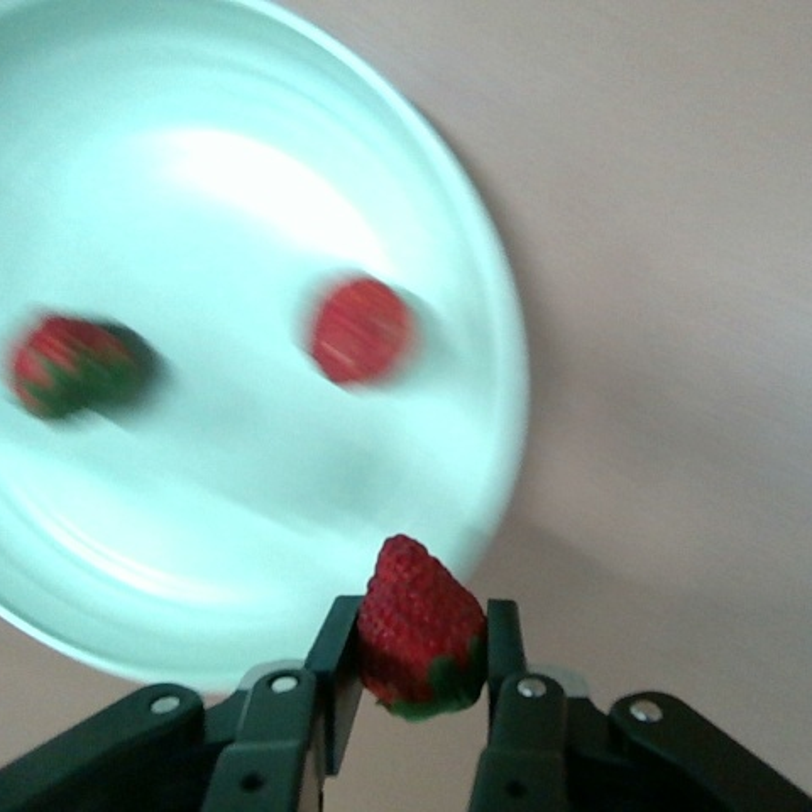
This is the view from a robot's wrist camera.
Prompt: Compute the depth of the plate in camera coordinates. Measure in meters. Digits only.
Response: 0.187

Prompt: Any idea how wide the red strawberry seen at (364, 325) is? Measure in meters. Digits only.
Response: 0.028

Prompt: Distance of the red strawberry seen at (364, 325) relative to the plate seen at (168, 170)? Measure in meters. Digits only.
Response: 0.077

